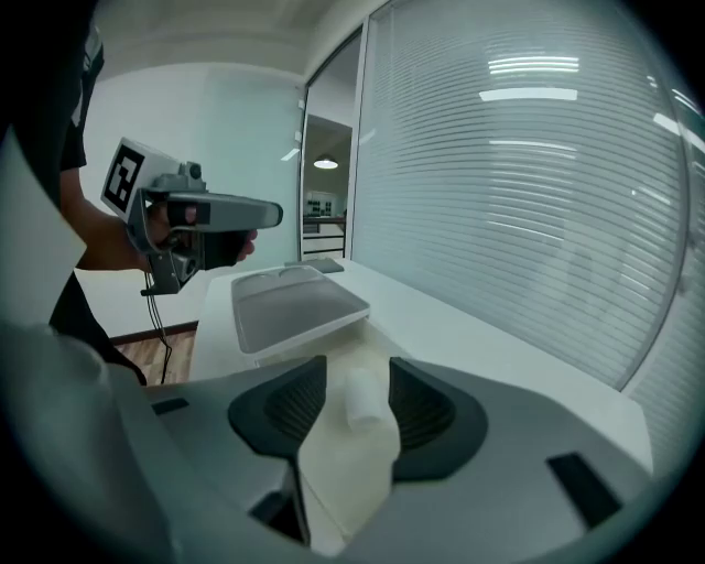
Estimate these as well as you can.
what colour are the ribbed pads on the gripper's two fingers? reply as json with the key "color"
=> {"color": "black"}
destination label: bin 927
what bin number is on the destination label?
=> bin 927
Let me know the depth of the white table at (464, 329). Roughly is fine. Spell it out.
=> thirty-two centimetres
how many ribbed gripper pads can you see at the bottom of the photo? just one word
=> two
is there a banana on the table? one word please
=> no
